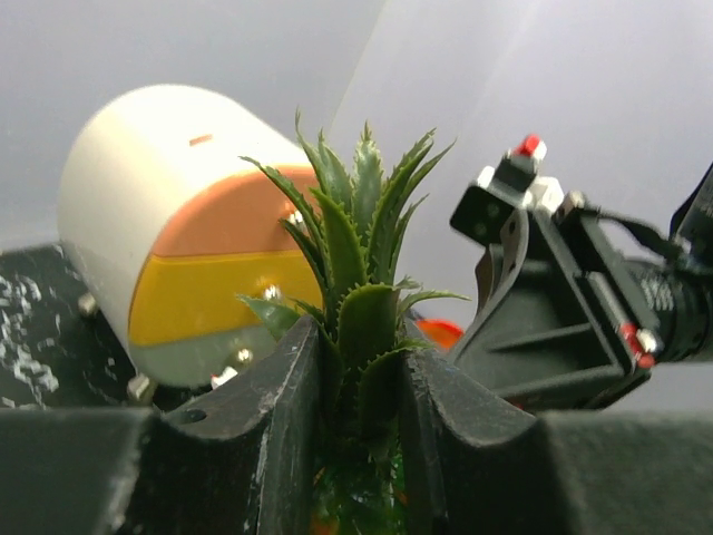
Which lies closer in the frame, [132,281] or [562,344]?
[562,344]

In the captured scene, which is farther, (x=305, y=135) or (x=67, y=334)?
(x=305, y=135)

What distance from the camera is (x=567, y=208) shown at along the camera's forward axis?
241 mm

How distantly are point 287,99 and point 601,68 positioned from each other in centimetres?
47.0

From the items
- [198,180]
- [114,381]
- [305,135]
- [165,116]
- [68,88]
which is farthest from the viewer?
[305,135]

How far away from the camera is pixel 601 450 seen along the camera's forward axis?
0.03 metres

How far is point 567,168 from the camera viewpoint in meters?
0.70

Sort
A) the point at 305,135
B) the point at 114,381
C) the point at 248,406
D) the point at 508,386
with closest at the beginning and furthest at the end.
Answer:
the point at 248,406 < the point at 508,386 < the point at 114,381 < the point at 305,135

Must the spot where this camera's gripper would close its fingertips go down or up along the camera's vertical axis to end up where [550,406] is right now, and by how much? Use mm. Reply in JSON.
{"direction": "down", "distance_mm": 40}

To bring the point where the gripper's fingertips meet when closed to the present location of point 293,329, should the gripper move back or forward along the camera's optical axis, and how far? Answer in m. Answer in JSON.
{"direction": "back", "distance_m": 0.020}

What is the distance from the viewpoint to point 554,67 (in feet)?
2.27

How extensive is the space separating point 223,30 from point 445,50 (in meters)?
0.35

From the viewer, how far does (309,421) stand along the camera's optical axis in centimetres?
8.0

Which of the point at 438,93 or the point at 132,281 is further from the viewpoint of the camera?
the point at 438,93

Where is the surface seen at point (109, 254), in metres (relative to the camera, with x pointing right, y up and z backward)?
(-0.192, 0.010, -0.377)

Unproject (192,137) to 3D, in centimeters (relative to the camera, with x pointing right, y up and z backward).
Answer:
(-12.9, 10.2, -38.2)

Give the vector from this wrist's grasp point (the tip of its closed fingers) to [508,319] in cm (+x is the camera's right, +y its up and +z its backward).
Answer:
(6.8, -0.3, -6.6)

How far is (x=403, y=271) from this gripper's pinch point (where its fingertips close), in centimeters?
73.1

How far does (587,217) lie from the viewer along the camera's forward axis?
0.24 m

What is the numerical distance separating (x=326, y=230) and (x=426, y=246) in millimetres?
731

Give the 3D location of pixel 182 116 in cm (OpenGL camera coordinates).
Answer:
(-14.5, 12.6, -40.4)

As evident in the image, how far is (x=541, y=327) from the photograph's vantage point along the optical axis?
0.713 feet

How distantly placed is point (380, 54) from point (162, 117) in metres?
0.54

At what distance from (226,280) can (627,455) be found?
383 mm

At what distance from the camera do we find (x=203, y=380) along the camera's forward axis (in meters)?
0.46

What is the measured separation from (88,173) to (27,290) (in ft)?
0.61

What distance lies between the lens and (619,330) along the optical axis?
0.20 m
